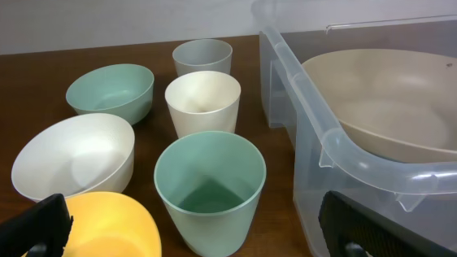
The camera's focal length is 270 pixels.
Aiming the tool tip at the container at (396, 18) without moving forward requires 24 cm right and 4 cm up.
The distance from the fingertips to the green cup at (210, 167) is 14 cm.
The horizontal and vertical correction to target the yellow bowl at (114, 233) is 7 cm left and 13 cm down.
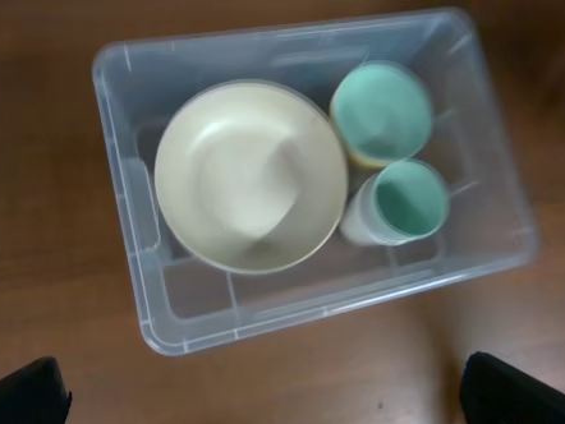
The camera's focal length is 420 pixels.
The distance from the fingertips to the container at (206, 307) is 39 cm.
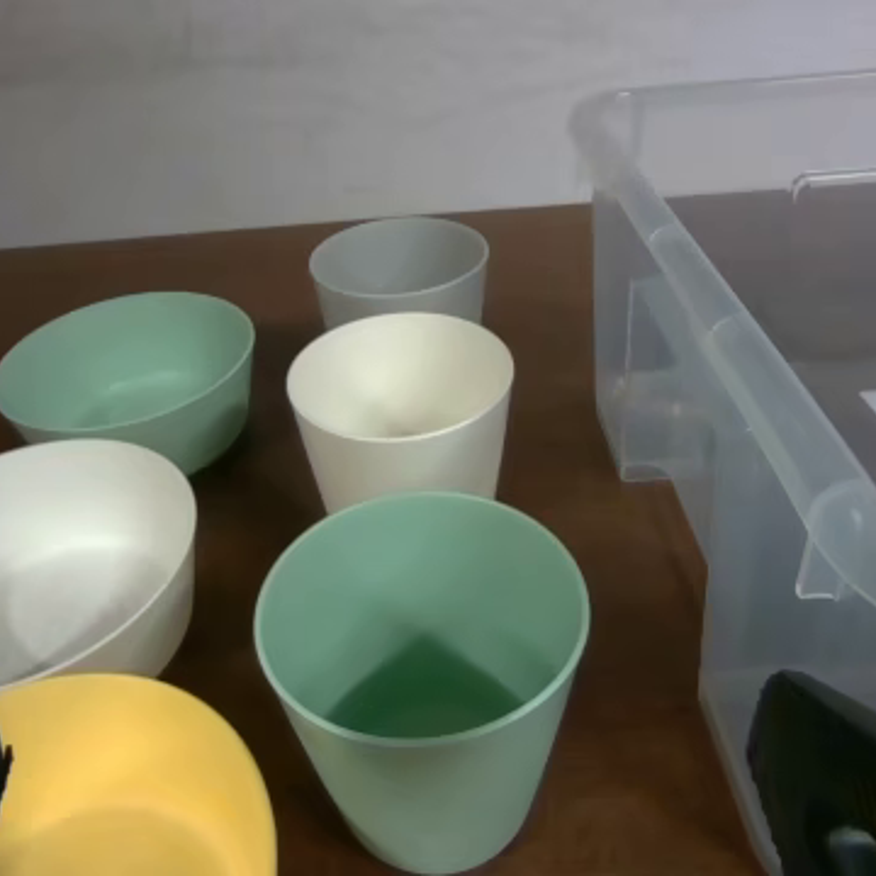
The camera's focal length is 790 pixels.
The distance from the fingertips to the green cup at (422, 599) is 14 cm.
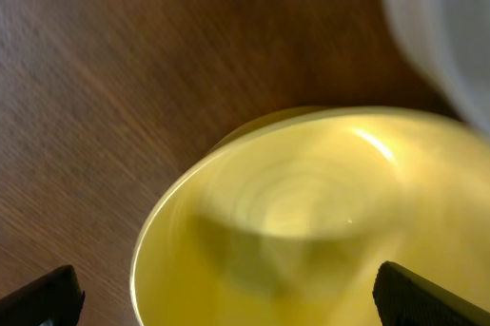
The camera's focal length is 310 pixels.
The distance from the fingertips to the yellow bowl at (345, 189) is 7 cm.
